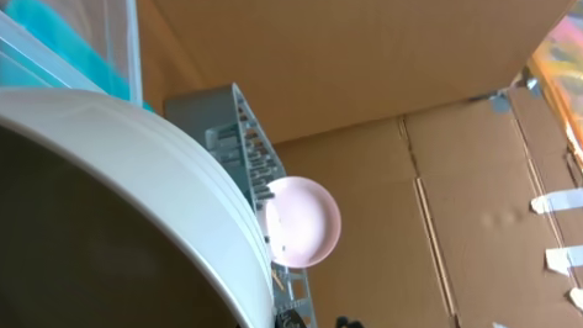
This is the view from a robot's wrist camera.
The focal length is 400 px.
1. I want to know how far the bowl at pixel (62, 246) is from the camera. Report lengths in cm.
12.1 centimetres
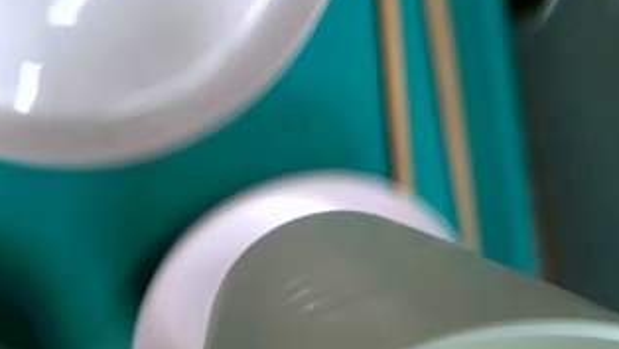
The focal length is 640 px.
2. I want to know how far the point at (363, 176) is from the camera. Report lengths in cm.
25.7 centimetres
